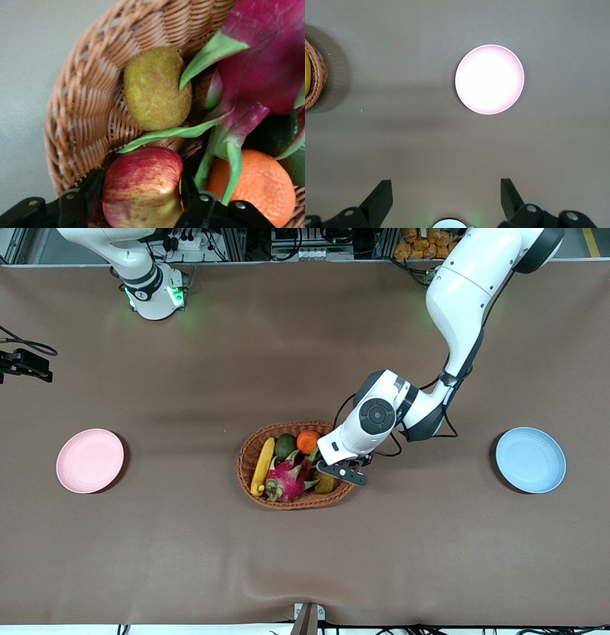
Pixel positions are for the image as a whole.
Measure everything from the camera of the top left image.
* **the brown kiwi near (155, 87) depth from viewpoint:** 5 in
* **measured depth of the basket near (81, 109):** 5 in
